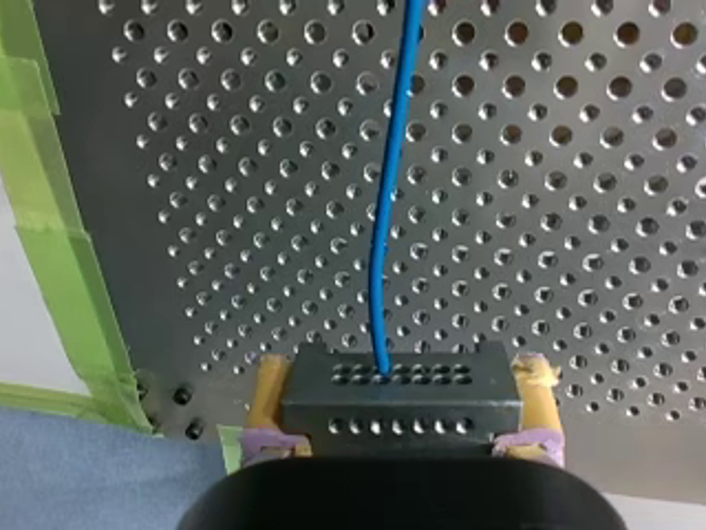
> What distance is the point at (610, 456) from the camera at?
36.1cm.
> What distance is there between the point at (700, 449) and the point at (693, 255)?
12.3cm.
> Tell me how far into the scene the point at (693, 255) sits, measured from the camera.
28.4cm.
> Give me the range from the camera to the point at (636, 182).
27.3cm.
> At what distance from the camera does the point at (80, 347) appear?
41.7cm.
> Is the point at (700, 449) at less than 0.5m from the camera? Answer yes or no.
Yes.
